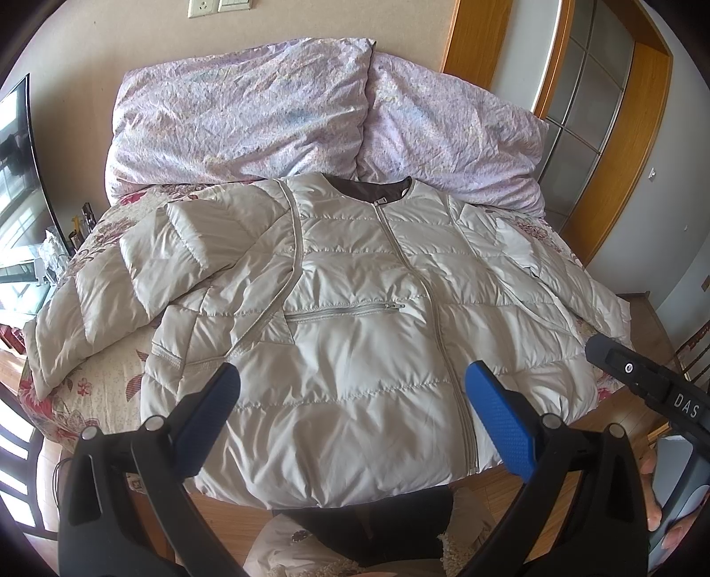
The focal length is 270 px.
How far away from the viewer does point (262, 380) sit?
218 mm

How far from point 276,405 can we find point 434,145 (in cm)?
58.9

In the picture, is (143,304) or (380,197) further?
(380,197)

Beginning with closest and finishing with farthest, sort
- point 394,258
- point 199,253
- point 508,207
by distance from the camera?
point 199,253
point 394,258
point 508,207

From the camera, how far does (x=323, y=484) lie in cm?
16.0

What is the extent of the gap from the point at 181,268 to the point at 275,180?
0.27m

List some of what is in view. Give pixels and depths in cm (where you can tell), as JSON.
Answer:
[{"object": "lilac pillows", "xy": [249, 111], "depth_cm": 45.1}, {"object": "floral bedspread", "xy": [107, 382]}]

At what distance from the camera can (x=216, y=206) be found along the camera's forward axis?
0.38 meters

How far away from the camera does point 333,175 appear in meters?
0.52

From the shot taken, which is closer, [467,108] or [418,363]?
[418,363]

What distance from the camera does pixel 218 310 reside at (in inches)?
10.43

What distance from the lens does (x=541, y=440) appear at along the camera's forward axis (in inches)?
2.22

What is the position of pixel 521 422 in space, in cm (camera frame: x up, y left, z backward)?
(-4.1, -5.2, -6.5)

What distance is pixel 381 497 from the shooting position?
0.17m

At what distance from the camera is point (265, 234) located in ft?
1.23

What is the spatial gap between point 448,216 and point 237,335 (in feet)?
1.42

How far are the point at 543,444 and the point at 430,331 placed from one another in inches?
8.49

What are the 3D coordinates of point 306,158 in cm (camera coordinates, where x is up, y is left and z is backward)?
(26.3, 9.6, -50.0)
